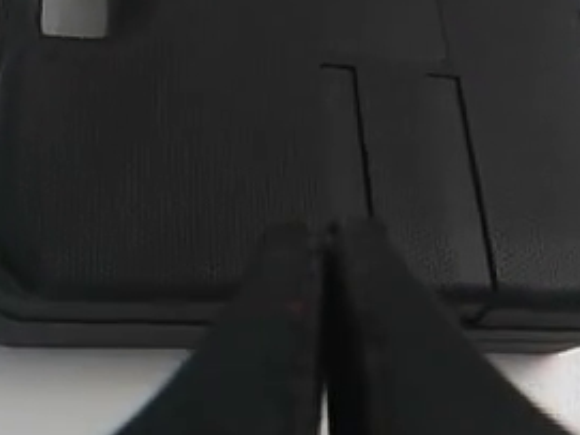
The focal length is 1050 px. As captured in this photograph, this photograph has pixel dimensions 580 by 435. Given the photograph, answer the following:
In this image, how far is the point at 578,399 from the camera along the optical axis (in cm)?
39.0

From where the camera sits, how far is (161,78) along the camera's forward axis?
1.064ft

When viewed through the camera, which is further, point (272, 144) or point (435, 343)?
point (272, 144)

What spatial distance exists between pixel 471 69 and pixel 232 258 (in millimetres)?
116

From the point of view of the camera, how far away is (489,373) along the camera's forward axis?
0.087m

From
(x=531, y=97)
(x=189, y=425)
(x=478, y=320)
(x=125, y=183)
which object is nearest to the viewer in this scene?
(x=189, y=425)

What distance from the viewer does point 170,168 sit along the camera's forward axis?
1.029 feet

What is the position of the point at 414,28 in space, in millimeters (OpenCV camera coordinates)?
(44, -66, 363)

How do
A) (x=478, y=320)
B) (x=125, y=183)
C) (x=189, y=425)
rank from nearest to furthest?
(x=189, y=425)
(x=125, y=183)
(x=478, y=320)

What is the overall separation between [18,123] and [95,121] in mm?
22

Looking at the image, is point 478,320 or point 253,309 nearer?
point 253,309

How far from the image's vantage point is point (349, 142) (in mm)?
336

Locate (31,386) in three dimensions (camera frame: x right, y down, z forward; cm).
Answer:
(-7.8, 5.0, 33.5)

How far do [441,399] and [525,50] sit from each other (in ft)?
1.021

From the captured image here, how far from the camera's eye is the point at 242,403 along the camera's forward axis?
8.1 cm

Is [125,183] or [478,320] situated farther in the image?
[478,320]

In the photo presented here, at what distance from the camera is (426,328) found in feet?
0.307

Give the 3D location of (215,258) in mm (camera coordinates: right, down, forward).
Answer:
(-21, 11, 307)

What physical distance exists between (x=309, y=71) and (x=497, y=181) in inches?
2.83

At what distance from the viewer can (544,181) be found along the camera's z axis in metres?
0.354

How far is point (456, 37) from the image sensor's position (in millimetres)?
368

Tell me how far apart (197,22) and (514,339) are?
15.1 cm

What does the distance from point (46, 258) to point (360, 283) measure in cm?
20.5
